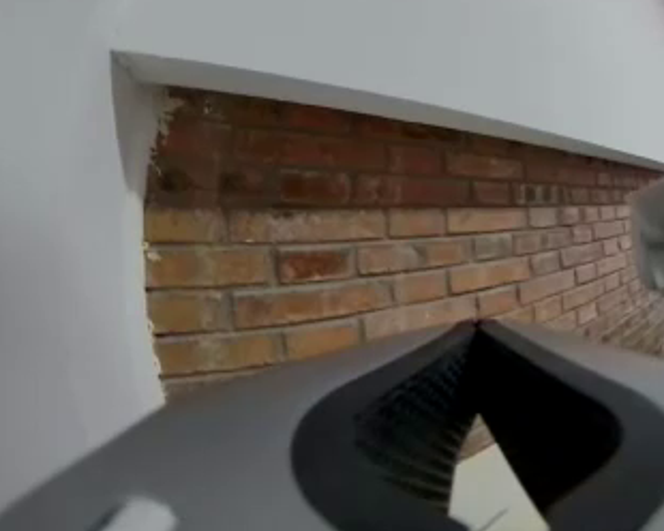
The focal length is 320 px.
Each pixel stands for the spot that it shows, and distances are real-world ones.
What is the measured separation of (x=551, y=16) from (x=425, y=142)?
423 millimetres

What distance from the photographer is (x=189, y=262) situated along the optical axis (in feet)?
1.542

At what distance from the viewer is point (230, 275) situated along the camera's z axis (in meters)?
0.487

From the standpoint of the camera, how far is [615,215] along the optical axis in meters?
0.779

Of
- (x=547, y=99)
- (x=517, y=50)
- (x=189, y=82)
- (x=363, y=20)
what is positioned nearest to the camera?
(x=363, y=20)

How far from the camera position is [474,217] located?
0.598 meters

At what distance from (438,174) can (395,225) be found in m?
0.133

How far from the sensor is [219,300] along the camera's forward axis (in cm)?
48.7

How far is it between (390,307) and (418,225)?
0.492 feet

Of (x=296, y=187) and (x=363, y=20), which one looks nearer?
(x=363, y=20)

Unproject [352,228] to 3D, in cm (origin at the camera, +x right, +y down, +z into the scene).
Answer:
(3.1, -5.9, 52.9)

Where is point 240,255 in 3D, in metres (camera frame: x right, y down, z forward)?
(-0.128, -0.011, 0.488)

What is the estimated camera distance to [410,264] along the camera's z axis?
56.5 centimetres

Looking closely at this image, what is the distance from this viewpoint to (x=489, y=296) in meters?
0.624

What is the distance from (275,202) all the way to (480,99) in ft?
1.140

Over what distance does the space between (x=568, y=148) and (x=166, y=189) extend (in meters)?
0.799

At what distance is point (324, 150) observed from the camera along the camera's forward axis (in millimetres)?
502

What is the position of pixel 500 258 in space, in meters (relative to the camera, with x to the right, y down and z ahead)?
(0.346, -0.003, 0.627)

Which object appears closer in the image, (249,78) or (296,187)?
(249,78)

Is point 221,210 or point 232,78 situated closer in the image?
point 232,78

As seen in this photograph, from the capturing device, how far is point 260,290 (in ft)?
1.642

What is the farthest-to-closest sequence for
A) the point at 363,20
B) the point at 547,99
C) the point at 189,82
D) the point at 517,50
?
the point at 547,99, the point at 517,50, the point at 189,82, the point at 363,20

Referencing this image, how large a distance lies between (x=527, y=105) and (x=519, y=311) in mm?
458
